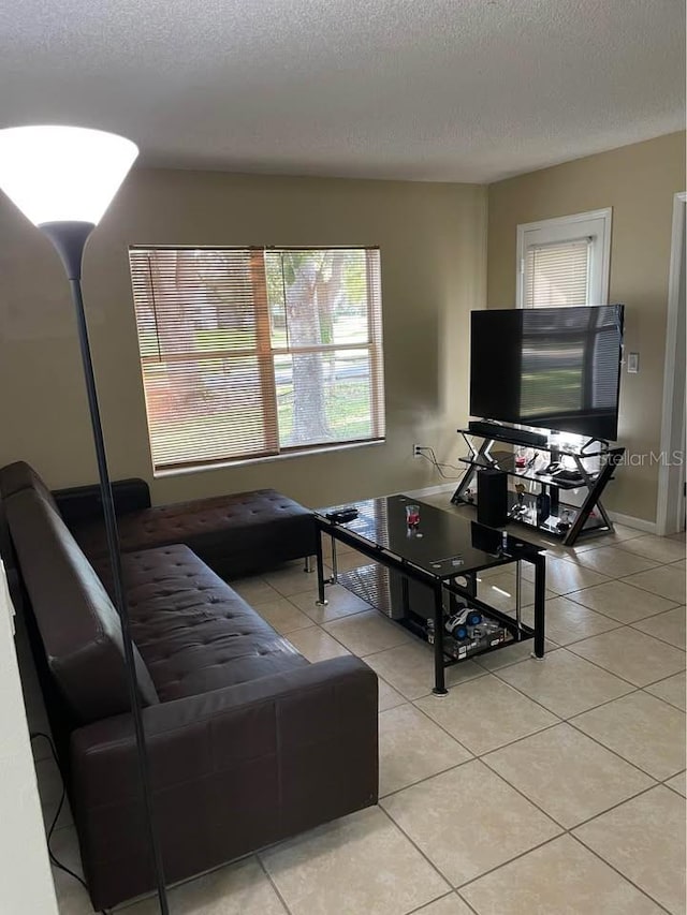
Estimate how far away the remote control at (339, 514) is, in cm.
357.2
